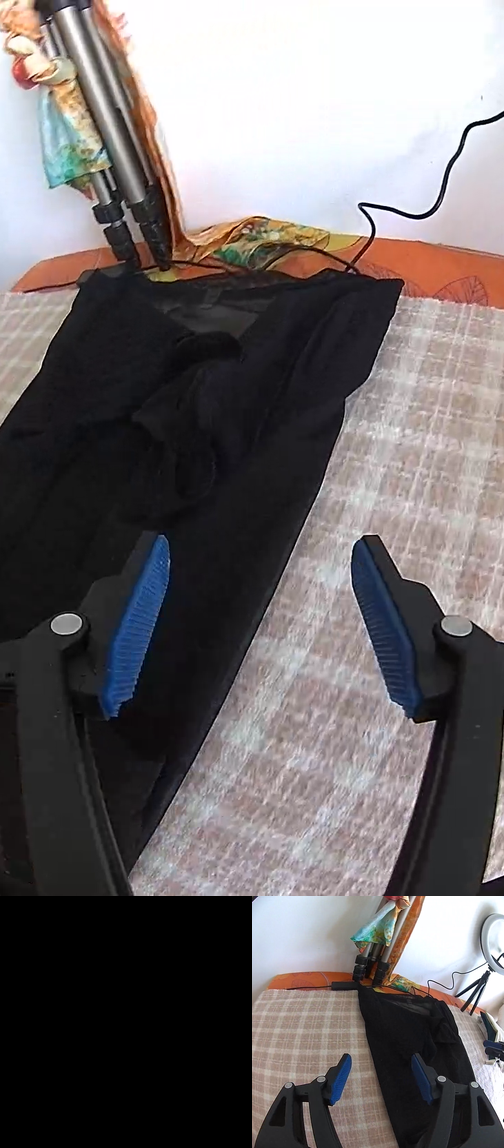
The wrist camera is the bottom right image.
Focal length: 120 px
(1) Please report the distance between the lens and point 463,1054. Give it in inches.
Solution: ~9.0 in
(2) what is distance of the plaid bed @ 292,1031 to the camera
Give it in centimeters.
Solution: ~16.3 cm
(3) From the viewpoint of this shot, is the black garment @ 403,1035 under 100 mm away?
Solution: no
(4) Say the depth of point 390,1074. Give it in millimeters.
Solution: ~160 mm
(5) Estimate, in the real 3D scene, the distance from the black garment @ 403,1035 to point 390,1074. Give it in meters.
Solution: ~0.075 m
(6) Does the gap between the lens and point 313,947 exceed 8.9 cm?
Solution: yes
